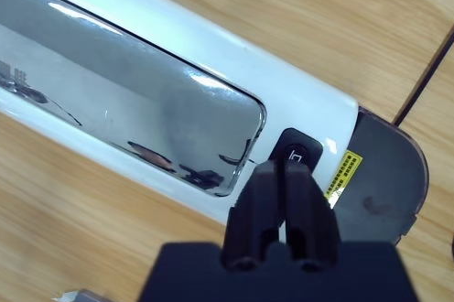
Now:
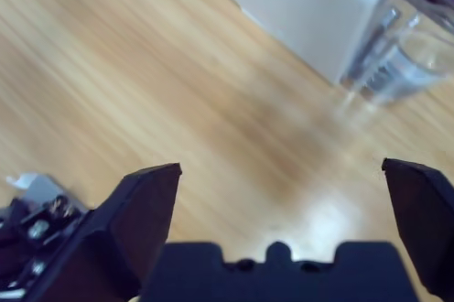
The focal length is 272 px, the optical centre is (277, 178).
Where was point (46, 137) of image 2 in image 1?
[73, 264]
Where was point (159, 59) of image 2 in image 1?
[141, 192]
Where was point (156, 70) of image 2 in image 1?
[141, 200]
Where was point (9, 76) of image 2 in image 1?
[27, 224]
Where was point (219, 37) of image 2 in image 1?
hidden
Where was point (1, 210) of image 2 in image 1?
out of view
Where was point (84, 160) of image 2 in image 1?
[107, 275]
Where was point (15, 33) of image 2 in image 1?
[18, 189]
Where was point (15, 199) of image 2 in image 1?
out of view
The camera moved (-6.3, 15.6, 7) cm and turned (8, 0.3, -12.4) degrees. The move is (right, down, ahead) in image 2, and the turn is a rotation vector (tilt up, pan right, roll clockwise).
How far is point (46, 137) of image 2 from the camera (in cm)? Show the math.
Match in image 1: (73, 264)
Lens distortion: small
Corrected for the turn = (73, 264) rotated by (-8, -0.3, 12.4) degrees = (43, 259)
Shift in y = 259 − 137 = 122 px
Pixels from centre = 259 − 178 = 81 px
Depth = (focal length × move down − pixels from centre × move ahead) ÷ shift = (272 × 15.6 − 81 × 7) ÷ 122 = (4243.2 − 567) ÷ 122 = 3676.2 ÷ 122 = 30.1 cm
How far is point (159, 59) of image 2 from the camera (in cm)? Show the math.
Match in image 1: (141, 192)
Lens distortion: small
Corrected for the turn = (141, 192) rotated by (-8, -0.3, 12.4) degrees = (134, 200)
Shift in y = 200 − 59 = 141 px
Pixels from centre = 200 − 178 = 22 px
Depth = (focal length × move down − pixels from centre × move ahead) ÷ shift = (272 × 15.6 − 22 × 7) ÷ 141 = (4243.2 − 154) ÷ 141 = 4089.2 ÷ 141 = 29.0 cm
